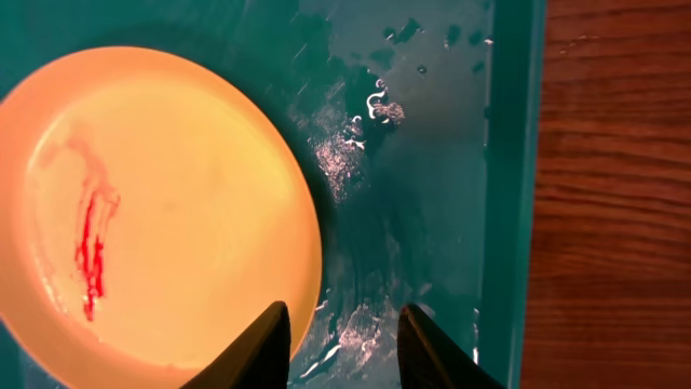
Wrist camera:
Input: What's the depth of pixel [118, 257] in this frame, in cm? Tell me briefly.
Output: The camera sees pixel [118, 257] at a depth of 19.1 centimeters.
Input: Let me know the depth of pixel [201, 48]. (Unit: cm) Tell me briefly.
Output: Pixel [201, 48] appears at a camera distance of 16.8 centimeters.
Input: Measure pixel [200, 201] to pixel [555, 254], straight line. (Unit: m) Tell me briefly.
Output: The Euclidean distance from pixel [200, 201] to pixel [555, 254] measures 0.176 meters.
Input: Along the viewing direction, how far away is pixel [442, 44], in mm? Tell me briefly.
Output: The camera sees pixel [442, 44] at a depth of 154 millimeters.
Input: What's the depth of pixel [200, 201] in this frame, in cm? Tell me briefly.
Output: The z-distance from the camera to pixel [200, 201] is 17.8 centimeters.
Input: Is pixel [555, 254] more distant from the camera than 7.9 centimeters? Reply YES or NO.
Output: YES
